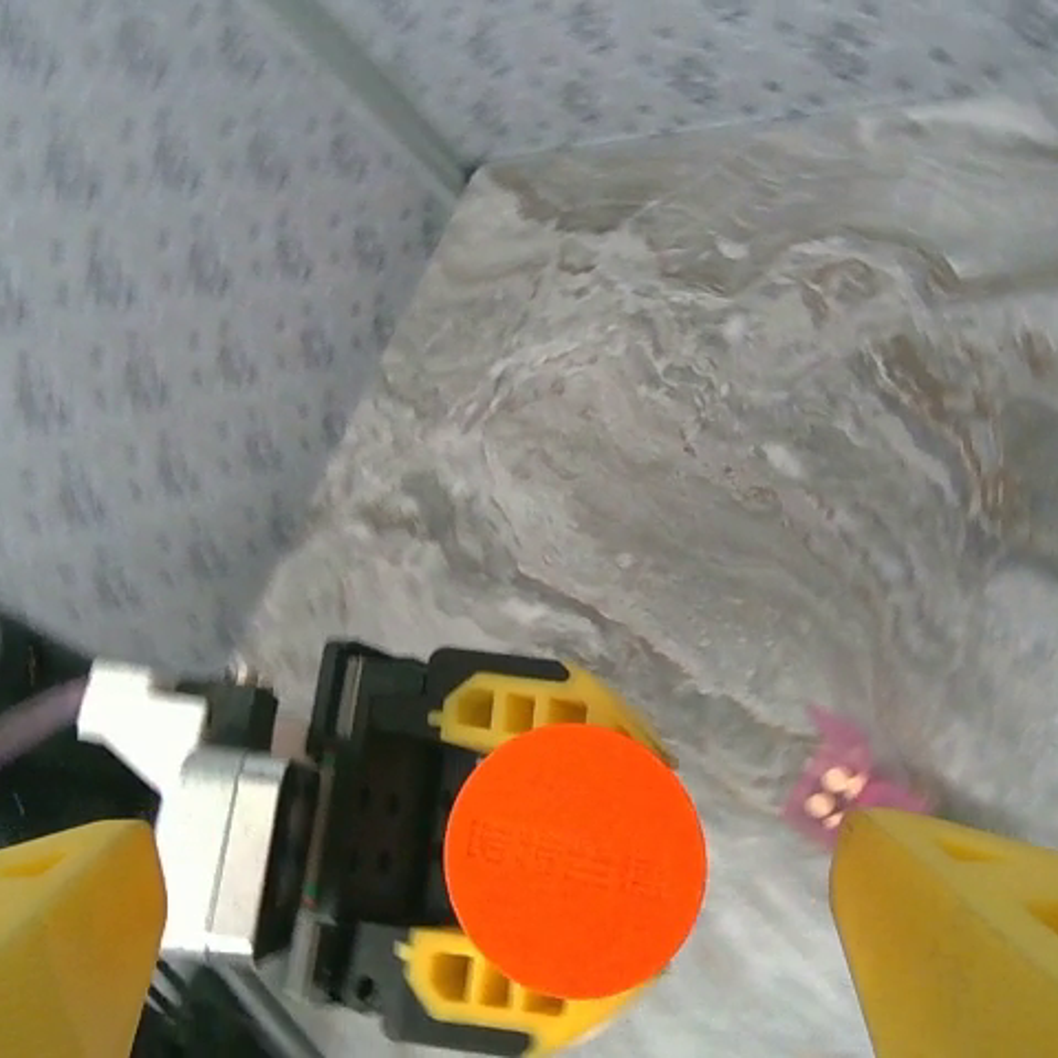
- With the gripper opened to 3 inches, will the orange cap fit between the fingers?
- yes
